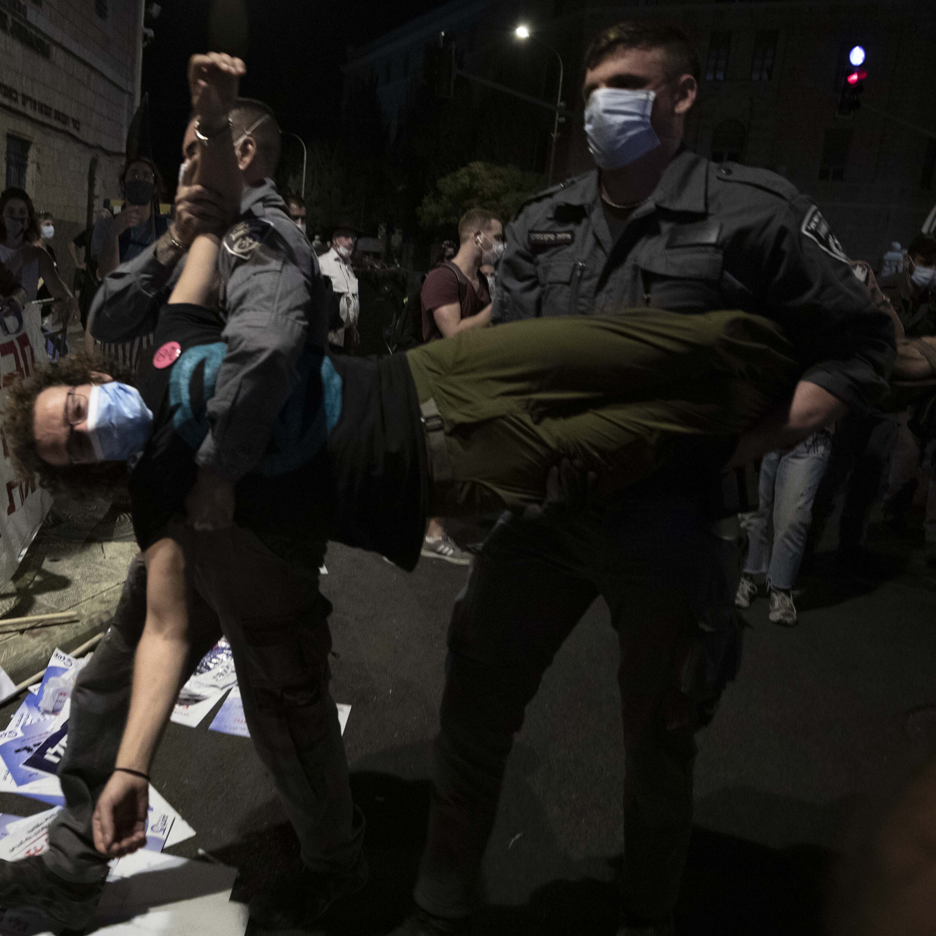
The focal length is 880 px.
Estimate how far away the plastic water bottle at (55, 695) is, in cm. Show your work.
Edges: (65, 672), (53, 714)
Actual span ≈ 17.8 cm
Span in the image = √((65 - 53)² + (714 - 672)²) = 44 px
Depth = focal length × actual span / span in the image = 880 × 17.8 / 44 = 356.0 cm
